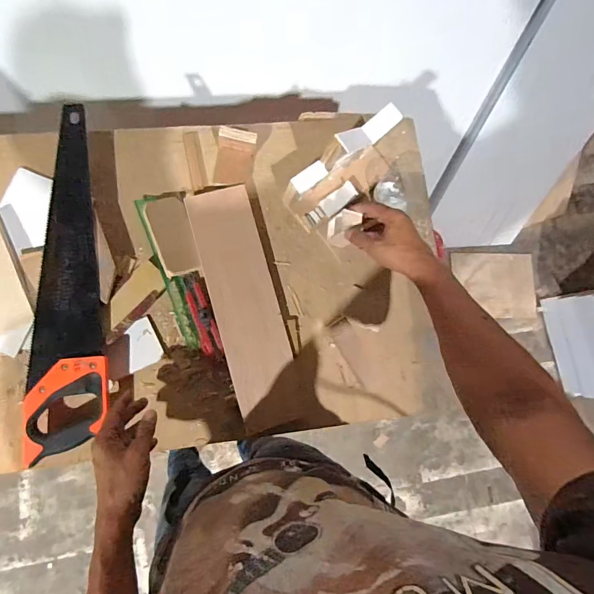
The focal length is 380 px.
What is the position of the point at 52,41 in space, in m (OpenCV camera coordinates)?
(-0.541, -0.559, 0.801)

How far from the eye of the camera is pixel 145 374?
565 mm

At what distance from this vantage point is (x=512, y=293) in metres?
1.636

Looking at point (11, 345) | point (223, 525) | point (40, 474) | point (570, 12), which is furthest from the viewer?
point (570, 12)

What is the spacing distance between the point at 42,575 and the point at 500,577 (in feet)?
4.868

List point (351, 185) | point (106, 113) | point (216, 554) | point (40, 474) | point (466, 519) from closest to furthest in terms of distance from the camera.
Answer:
point (216, 554) → point (351, 185) → point (106, 113) → point (40, 474) → point (466, 519)

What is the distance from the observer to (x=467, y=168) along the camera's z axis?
156.2 centimetres

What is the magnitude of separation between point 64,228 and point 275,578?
51.7cm

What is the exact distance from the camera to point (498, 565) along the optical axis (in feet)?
0.754

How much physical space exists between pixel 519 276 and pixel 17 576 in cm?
207.8

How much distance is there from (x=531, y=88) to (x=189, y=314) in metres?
1.438

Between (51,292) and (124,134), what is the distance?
0.934 feet

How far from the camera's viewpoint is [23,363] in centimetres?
51.9

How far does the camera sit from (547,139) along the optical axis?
1.488 metres

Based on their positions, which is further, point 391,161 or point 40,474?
point 40,474

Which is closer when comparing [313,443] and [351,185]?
[351,185]

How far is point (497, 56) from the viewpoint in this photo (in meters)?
1.106

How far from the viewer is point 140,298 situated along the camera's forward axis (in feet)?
1.862

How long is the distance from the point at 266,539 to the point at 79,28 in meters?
1.038

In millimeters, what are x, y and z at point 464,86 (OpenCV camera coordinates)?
(444, -573, 1151)

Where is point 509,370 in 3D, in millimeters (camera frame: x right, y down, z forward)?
(208, 75, 415)

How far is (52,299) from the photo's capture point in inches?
20.24

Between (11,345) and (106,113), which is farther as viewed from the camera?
(106,113)
